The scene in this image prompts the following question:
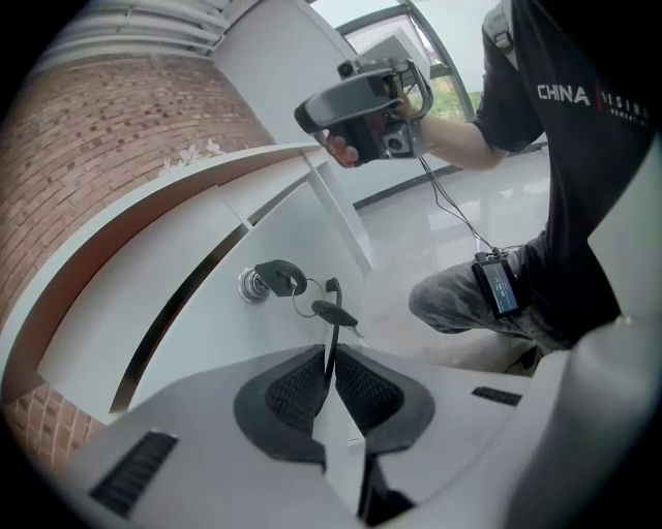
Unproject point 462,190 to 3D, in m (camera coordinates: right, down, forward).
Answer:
(1.253, -0.698, 1.130)

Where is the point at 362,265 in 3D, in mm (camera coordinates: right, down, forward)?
(197, 5, 938)

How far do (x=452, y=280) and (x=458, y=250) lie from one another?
613 millimetres

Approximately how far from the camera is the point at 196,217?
0.186 metres

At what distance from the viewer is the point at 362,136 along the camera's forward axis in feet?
0.460

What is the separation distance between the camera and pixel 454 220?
897 millimetres

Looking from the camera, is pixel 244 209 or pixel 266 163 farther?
pixel 266 163

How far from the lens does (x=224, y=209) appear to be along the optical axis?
0.235m

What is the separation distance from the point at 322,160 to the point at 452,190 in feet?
4.292

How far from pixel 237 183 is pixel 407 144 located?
318 mm

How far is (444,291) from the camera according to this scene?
0.317m

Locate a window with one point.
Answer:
(447, 94)

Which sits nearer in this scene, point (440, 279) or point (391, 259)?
point (440, 279)

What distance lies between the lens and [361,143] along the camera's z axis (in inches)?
5.70

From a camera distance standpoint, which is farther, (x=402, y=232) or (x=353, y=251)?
(x=402, y=232)

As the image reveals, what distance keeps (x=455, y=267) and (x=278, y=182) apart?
0.526m

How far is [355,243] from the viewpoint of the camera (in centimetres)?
86.3

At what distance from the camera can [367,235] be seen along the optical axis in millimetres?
1218
